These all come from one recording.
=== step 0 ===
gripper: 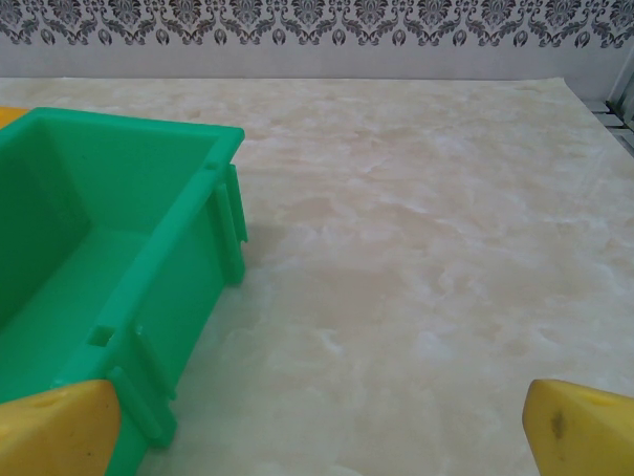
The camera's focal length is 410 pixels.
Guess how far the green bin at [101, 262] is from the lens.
Around 0.243 m.
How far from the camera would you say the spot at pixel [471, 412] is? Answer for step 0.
It's 0.179 m away.
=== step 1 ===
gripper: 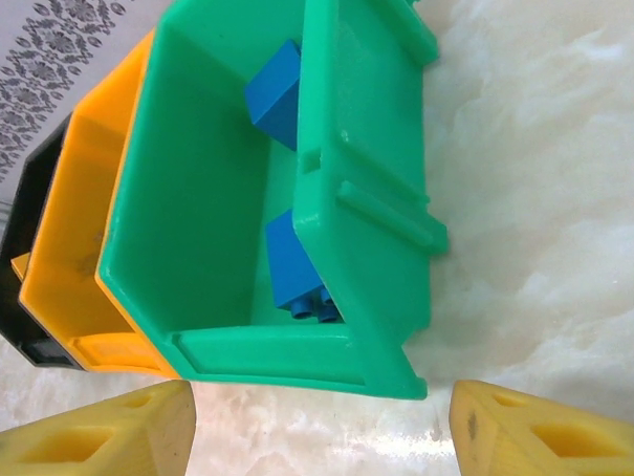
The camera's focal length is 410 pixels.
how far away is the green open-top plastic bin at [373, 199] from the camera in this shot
That's 0.111 m.
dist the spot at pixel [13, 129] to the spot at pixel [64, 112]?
Around 0.094 m.
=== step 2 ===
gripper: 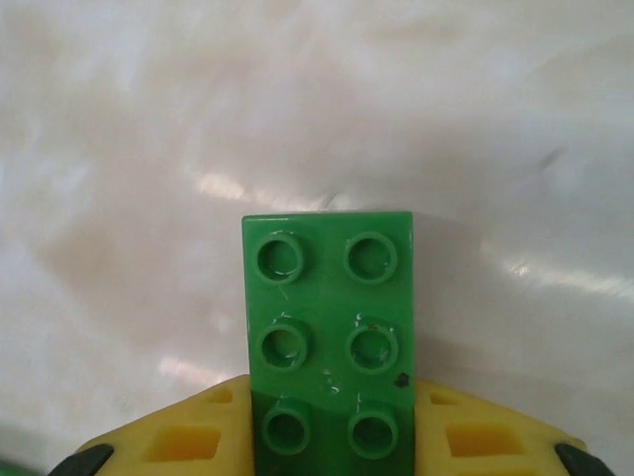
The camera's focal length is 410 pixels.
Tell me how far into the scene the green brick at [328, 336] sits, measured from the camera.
The camera is 0.075 m from the green brick at [328, 336].
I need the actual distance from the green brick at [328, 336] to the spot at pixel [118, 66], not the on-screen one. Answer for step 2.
My estimate is 0.097 m.
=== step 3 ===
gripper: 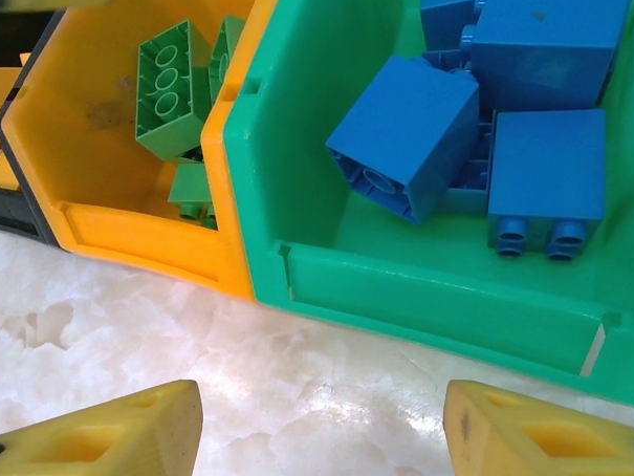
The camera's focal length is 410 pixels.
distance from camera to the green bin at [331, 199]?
The depth is 0.170 m.
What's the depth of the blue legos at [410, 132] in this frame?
0.122 m.
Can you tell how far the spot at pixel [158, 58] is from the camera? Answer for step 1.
The spot at pixel [158, 58] sits about 0.204 m away.
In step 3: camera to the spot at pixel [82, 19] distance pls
About 0.192 m.
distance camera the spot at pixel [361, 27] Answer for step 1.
That's 0.140 m.
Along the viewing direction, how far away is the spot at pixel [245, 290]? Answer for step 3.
I'd say 0.153 m.
